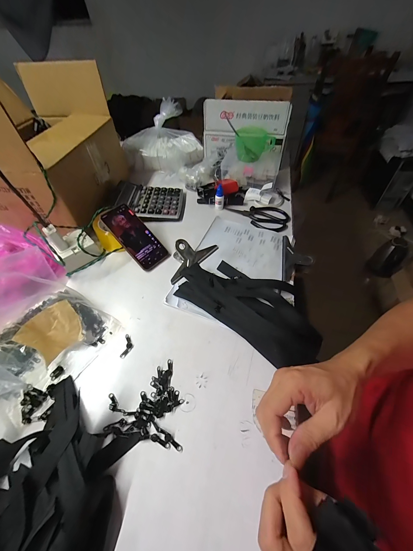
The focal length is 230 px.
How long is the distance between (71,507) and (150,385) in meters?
0.152

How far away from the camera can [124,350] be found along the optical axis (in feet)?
1.337

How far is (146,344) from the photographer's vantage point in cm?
41.6

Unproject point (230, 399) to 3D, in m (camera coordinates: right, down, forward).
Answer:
(0.037, 0.192, 0.352)

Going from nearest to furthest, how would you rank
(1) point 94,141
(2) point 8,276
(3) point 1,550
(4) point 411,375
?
(3) point 1,550
(4) point 411,375
(2) point 8,276
(1) point 94,141

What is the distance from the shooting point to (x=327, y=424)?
0.224m

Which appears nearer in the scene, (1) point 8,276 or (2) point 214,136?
(1) point 8,276

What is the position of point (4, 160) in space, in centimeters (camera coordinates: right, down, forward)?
(-39.5, -22.5, 44.6)

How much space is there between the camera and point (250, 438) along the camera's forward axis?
1.041 feet

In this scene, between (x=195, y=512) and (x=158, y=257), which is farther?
(x=158, y=257)

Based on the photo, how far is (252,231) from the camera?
0.601 meters

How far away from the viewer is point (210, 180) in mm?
786

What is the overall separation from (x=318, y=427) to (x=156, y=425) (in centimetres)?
22.1

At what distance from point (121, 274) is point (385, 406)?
54.5 centimetres

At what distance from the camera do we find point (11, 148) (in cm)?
42.5

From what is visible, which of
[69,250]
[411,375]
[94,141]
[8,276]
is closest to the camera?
[411,375]

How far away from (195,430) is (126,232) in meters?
0.416

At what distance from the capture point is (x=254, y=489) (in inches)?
11.12

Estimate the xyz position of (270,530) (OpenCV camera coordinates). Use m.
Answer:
(0.052, 0.205, 0.184)

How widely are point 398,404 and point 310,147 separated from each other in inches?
80.79

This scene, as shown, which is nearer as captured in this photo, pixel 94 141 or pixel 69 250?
pixel 69 250

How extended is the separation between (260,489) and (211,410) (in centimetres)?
10.4

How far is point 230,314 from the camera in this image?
16.82 inches
